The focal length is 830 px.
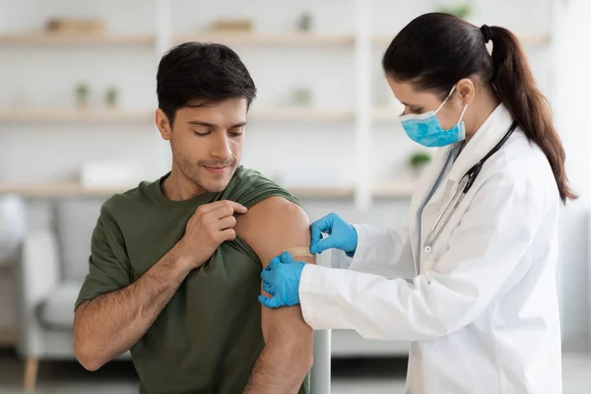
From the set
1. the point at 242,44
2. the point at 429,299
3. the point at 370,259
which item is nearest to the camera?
the point at 429,299

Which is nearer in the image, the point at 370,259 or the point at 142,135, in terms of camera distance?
the point at 370,259

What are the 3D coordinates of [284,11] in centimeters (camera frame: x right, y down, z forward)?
(-7, -111, 497)

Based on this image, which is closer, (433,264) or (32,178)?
(433,264)

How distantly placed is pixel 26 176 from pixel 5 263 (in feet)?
2.29

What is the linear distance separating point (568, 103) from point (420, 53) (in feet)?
12.5

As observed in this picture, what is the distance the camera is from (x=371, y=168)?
5.10 m

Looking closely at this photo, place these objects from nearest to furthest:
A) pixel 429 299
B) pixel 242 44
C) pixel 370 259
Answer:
pixel 429 299
pixel 370 259
pixel 242 44

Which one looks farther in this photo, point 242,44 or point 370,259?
point 242,44

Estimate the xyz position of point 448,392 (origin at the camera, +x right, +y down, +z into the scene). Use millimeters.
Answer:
(280, 357, 1513)

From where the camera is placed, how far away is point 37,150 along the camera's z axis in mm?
5023

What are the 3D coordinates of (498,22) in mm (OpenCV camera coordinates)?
(1241, -1067, 5059)

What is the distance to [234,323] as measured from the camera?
159 centimetres

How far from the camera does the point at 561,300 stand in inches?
189

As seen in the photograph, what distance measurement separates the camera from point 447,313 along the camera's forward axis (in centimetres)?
141

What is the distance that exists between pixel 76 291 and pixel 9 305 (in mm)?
1272

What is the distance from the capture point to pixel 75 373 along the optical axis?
4242 mm

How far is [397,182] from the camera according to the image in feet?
16.7

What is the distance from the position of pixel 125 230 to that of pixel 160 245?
9 centimetres

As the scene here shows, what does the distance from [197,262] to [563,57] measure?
13.3 feet

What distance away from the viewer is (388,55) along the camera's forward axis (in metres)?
1.57

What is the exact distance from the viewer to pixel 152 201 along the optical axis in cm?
173

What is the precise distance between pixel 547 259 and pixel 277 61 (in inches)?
145
